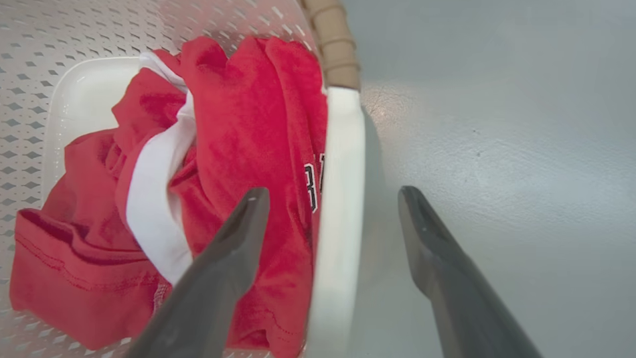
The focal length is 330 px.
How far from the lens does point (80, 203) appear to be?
0.201 m

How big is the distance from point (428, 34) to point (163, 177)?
192mm

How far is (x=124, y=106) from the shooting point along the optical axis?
18.8 centimetres

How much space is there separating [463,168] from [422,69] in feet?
0.247

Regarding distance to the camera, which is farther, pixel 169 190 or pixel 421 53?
pixel 421 53

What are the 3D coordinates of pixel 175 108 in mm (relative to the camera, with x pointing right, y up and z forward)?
(-78, 38, 189)

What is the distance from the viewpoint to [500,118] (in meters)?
0.216

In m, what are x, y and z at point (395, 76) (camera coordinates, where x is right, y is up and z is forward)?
(0.055, 0.073, 0.234)

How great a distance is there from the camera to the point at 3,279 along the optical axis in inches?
9.08

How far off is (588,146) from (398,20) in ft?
0.503

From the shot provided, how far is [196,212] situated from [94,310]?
0.316ft

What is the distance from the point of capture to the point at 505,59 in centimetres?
21.5

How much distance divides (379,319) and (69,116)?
27.9 cm

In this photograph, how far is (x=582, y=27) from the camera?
203 millimetres

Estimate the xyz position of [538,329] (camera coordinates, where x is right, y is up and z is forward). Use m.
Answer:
(0.143, -0.098, 0.200)

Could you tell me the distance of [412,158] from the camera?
229 millimetres

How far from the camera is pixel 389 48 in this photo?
23.5 centimetres

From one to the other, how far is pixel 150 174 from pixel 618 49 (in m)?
0.288

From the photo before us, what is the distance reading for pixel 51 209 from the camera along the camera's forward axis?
0.216 m

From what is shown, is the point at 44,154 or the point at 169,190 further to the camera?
the point at 44,154
